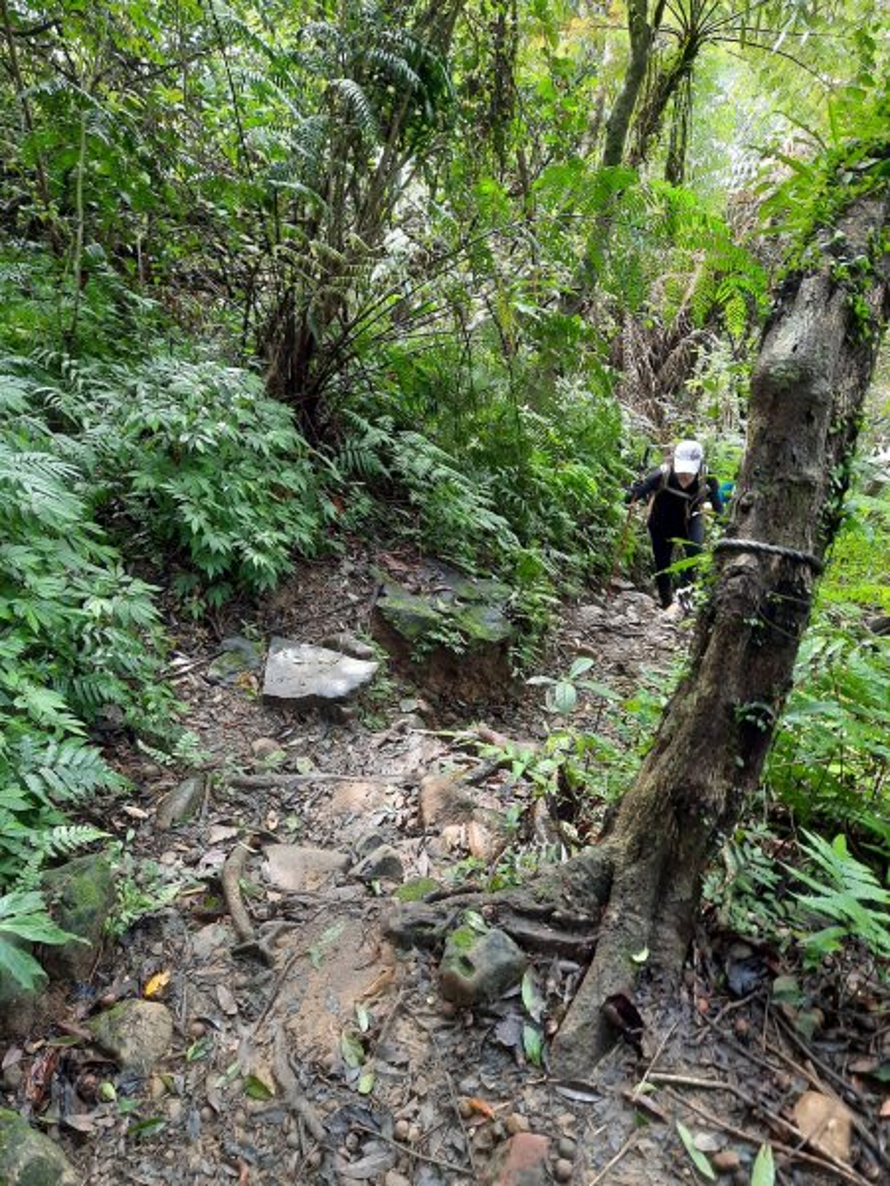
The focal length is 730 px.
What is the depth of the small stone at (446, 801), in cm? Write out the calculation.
Opposite edges: (418, 802), (475, 803)
Physical size ≈ 23.2 cm
Apparent size = √((475 - 418)² + (803 - 802)²) = 57 px
Depth = focal length × physical size / apparent size = 730 × 23.2 / 57 = 297.1 cm
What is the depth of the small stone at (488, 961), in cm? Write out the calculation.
Opposite edges: (438, 966), (527, 966)
Physical size ≈ 23.3 cm
Apparent size = 527 - 438 = 89 px
Depth = focal length × physical size / apparent size = 730 × 23.3 / 89 = 191.1 cm
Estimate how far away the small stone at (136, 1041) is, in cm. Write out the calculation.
Opposite edges: (88, 1030), (173, 1030)
Physical size ≈ 24.0 cm
Apparent size = 173 - 88 = 85 px
Depth = focal length × physical size / apparent size = 730 × 24.0 / 85 = 206.1 cm
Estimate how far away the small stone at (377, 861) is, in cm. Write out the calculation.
Opposite edges: (352, 869), (404, 869)
Physical size ≈ 18.9 cm
Apparent size = 404 - 352 = 52 px
Depth = focal length × physical size / apparent size = 730 × 18.9 / 52 = 265.3 cm
